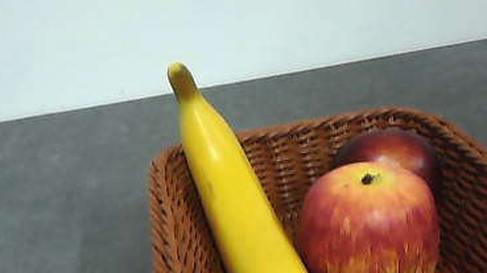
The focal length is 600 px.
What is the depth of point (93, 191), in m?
0.524
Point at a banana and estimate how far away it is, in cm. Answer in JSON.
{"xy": [246, 212], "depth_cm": 33.5}
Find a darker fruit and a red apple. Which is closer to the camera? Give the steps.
Darker fruit: at (392, 151), depth ≈ 34.0 cm
Red apple: at (371, 232), depth ≈ 28.6 cm
Compare the depths: 28.6 < 34.0
Closer to the camera: red apple
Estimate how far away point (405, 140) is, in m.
0.346
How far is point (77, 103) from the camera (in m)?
0.725
